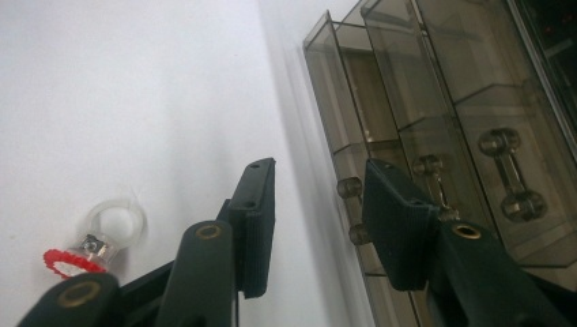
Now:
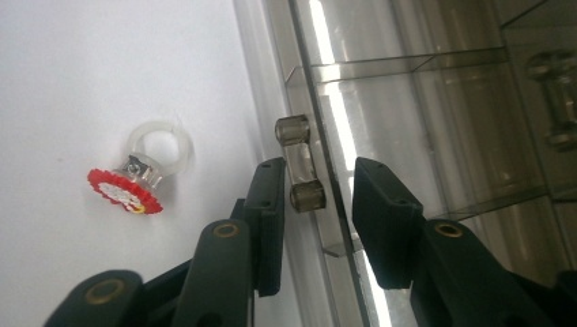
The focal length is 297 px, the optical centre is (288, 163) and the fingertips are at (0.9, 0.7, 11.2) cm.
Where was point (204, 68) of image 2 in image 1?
[161, 151]
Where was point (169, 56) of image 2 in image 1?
[130, 140]
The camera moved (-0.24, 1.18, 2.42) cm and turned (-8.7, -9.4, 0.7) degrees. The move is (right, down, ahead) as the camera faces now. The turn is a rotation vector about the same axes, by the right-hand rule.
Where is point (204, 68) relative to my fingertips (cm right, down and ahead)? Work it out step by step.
Match in image 1: (161, 151)
Lens distortion: small
With the camera's turn undone = (161, 151) rotated by (8.7, 9.4, -0.7) degrees = (213, 108)
Disparity in y = 108 - 68 = 40 px
Pixels from centre = 108 - 163 = -55 px
Depth = (focal length × move down - pixels from centre × move ahead) / disparity = (297 × 1.18 - (-55) × 2.42) / 40 = (350.46 - (-133.1)) / 40 = 483.56 / 40 = 12.1 cm
Right of the camera = (x - centre x) × depth / focal length = (204 - 288) × 12.1 / 297 = -3.4 cm
Down from the camera = (y - centre y) × depth / focal length = (68 - 163) × 12.1 / 297 = -3.9 cm
From the fingertips = (right, down, depth) - fingertips = (-3.4, -3.9, 12.1) - (0.9, 0.7, 11.2) = (-4.3, -4.6, 0.9) cm
Is that point where the fingertips would close? no
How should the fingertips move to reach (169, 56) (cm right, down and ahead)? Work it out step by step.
Match in image 1: (130, 140)
Lens distortion: small
With the camera's turn undone = (130, 140) rotated by (8.7, 9.4, -0.7) degrees = (185, 98)
Disparity in y = 98 - 56 = 42 px
Pixels from centre = 98 - 163 = -65 px
Depth = (focal length × move down - pixels from centre × move ahead) / disparity = (297 × 1.18 - (-65) × 2.42) / 42 = (350.46 - (-157.3)) / 42 = 507.76 / 42 = 12.1 cm
Right of the camera = (x - centre x) × depth / focal length = (169 - 288) × 12.1 / 297 = -4.8 cm
Down from the camera = (y - centre y) × depth / focal length = (56 - 163) × 12.1 / 297 = -4.4 cm
From the fingertips = (right, down, depth) - fingertips = (-4.8, -4.4, 12.1) - (0.9, 0.7, 11.2) = (-5.7, -5.1, 0.9) cm
Is that point where the fingertips would close? no
